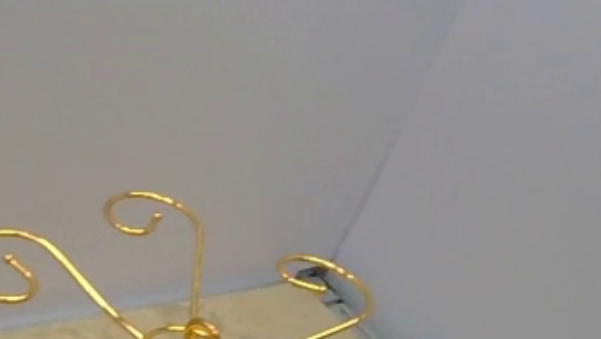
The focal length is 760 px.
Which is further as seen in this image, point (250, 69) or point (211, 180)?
point (211, 180)

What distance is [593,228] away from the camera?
2.818 ft

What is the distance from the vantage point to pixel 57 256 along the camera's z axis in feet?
2.40

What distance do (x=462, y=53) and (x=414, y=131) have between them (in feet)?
0.37

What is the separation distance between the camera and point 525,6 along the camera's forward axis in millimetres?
906

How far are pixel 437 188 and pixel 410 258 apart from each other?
0.10m

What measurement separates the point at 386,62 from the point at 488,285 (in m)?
0.29

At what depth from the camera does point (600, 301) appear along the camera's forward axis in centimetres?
85.4

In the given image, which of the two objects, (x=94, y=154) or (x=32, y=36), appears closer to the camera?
(x=32, y=36)

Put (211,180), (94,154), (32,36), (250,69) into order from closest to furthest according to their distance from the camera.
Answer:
(32,36)
(94,154)
(250,69)
(211,180)

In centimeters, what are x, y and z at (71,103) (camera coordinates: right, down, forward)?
(-21.0, -6.2, 68.2)

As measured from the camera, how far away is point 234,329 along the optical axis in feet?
3.01

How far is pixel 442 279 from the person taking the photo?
99.8cm

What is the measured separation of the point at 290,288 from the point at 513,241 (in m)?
0.29

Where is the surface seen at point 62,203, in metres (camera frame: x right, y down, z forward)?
(-0.240, 0.033, 0.742)

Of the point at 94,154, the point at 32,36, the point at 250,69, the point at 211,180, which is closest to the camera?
the point at 32,36

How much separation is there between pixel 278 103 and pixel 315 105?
6.0 centimetres

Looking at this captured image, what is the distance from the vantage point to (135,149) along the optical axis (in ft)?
2.50

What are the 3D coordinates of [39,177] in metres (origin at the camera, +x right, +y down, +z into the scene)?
(-0.250, 0.006, 0.704)

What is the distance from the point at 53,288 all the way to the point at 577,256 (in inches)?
22.15

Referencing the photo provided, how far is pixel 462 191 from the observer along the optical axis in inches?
38.26

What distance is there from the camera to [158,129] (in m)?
0.77
